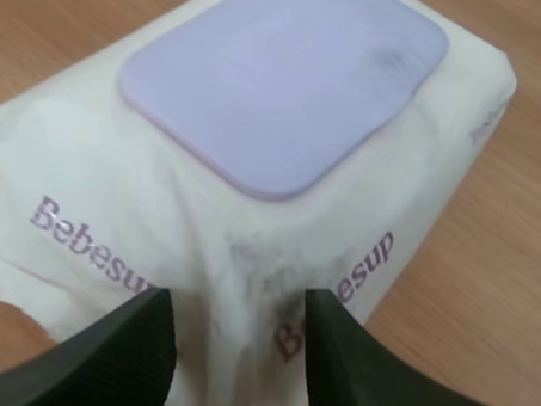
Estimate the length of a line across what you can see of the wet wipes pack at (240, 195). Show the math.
Actual size ≈ 11.9 cm
Endpoints: (57, 75), (386, 290)
Size in pixels = √((386 − 57)² + (290 − 75)²) = 393 px
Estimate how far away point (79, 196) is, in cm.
12.1
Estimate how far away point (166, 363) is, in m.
0.111
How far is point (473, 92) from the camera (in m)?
0.170
